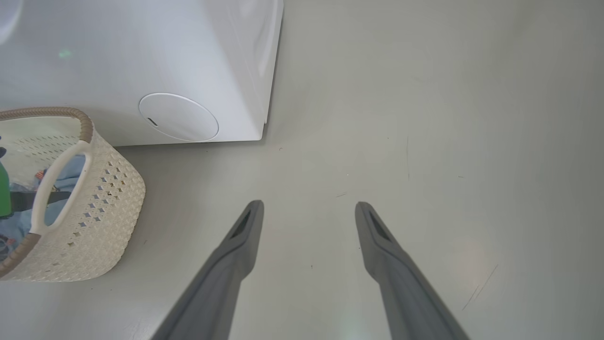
How far is the white washing machine at (x=142, y=56) away from the basket at (x=99, y=208)? A rough figure will do. 19 centimetres
Between the basket at (x=99, y=208) and the surface at (x=164, y=217), which is further from where the shot was taken? The surface at (x=164, y=217)
Which is closer to where the photo was taken from, the white washing machine at (x=142, y=56) or the round white cover at (x=179, y=117)? The white washing machine
Between the surface at (x=276, y=68) and the surface at (x=249, y=286), which is nearer the lens? The surface at (x=249, y=286)
